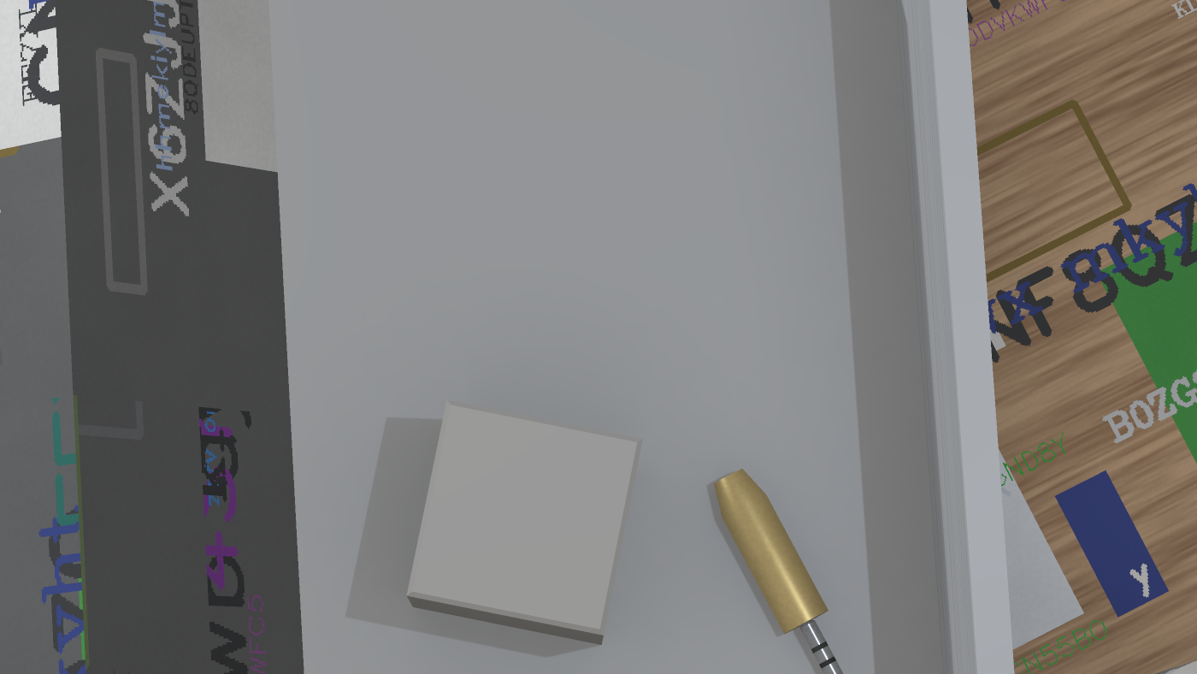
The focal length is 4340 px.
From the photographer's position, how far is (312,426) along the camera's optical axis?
90.0 centimetres

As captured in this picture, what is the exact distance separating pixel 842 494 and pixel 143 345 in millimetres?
196

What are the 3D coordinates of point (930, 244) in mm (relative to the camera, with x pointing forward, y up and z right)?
(867, 19, 66)

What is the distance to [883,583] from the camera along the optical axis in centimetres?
89.7

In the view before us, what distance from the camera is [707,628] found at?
2.939ft

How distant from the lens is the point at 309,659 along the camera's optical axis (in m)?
0.894

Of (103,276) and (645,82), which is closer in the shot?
(103,276)

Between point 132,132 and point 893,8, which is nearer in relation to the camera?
point 132,132

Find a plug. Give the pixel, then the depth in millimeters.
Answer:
[774, 562], 887 millimeters

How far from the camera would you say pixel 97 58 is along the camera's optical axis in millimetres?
756

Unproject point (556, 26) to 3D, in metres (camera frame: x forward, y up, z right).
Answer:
(0.911, 0.065, -0.009)

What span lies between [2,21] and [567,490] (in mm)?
166

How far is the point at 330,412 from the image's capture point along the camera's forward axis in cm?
90.1

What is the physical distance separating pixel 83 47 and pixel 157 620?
0.329ft

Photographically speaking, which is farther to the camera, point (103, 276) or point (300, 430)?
point (300, 430)

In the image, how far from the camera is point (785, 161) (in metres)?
0.908

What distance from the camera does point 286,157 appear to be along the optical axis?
0.907m
